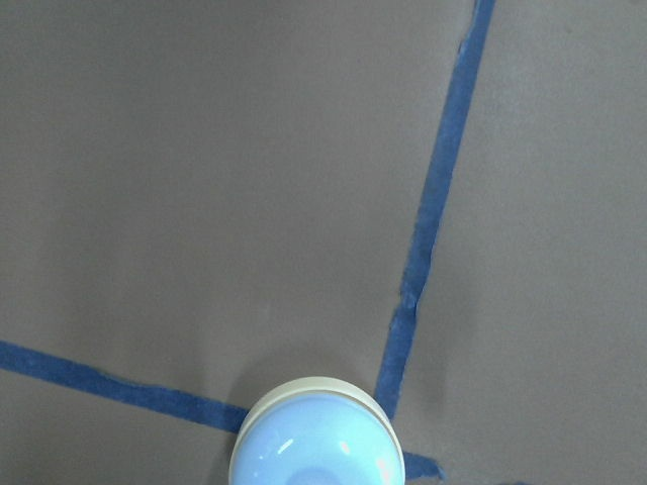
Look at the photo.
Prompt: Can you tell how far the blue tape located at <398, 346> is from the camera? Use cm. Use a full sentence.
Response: The distance between the lens and the blue tape located at <398, 346> is 18.2 cm.

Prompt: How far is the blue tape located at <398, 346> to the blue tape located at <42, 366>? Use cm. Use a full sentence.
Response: As the crow flies, the blue tape located at <398, 346> to the blue tape located at <42, 366> is 13.6 cm.

